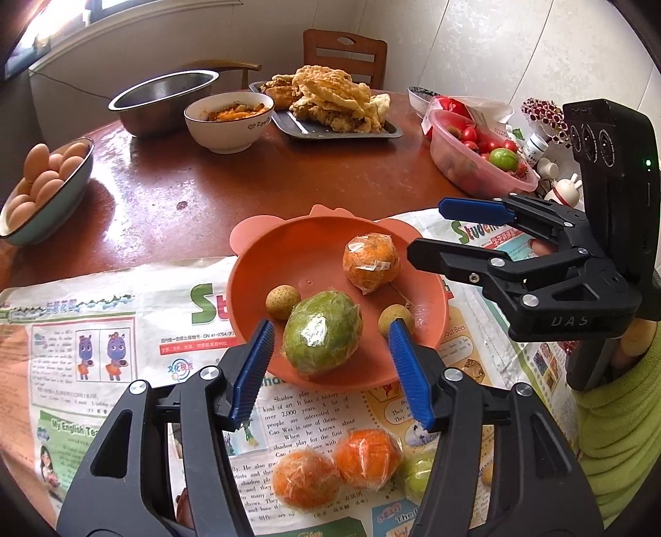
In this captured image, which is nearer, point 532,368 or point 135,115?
point 532,368

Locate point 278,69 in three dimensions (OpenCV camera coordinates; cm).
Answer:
(-23.7, -89.3, 90.1)

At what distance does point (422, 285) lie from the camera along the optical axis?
0.197 meters

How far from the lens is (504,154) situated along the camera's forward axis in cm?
28.2

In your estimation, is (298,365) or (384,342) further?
(384,342)

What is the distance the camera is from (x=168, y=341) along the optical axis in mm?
145

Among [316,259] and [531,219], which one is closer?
[531,219]

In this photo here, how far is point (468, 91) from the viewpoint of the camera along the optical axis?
691mm

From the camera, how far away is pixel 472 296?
0.221m

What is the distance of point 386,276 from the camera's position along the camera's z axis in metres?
0.180

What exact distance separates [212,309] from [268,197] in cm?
13.0

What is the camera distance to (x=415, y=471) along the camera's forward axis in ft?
0.345

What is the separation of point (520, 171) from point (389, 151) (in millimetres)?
224

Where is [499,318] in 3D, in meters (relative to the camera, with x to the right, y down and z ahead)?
(0.171, 0.055, 0.213)

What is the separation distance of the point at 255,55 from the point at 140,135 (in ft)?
2.909

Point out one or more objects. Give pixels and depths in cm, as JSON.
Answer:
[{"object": "green fruit", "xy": [322, 333], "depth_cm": 12.8}, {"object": "plate", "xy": [265, 264], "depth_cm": 18.2}]

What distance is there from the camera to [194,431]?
49 mm

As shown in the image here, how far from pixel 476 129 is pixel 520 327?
1.448ft
